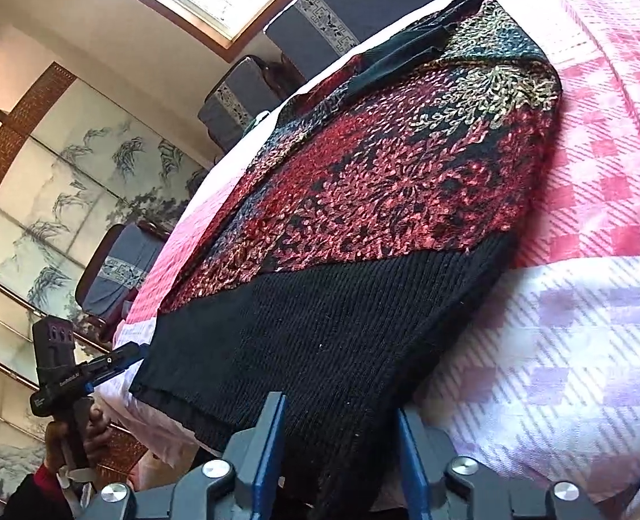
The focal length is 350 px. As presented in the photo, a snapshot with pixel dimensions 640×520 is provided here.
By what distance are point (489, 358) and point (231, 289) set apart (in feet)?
0.764

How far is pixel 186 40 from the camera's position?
1.620m

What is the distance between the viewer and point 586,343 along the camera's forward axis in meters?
0.081

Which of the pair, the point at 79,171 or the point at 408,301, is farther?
the point at 79,171

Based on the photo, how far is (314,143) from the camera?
370mm

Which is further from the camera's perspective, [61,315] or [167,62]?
[167,62]

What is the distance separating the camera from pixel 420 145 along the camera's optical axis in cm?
21.2

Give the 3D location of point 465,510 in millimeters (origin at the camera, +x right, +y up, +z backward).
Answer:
(33, -55, -59)

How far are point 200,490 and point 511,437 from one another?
86mm

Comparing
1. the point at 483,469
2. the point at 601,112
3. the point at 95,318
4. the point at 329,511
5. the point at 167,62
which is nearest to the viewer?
the point at 483,469

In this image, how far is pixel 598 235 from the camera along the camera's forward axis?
3.78 inches

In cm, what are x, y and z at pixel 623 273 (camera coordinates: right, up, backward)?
(9.7, 0.0, -8.2)

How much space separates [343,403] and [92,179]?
2336 millimetres

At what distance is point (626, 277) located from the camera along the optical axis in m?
0.080

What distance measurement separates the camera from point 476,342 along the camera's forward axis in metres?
0.111

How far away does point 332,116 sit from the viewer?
0.383 metres

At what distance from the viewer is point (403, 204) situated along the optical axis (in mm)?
189

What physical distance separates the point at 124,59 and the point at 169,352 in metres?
2.295

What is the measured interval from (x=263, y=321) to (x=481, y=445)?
155 mm

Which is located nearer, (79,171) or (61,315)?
(61,315)

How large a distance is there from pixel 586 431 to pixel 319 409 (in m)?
0.099

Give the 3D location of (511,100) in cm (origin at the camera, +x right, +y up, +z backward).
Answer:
(10.3, 9.3, -16.0)

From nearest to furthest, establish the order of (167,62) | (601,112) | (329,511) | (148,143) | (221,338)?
(329,511)
(601,112)
(221,338)
(167,62)
(148,143)
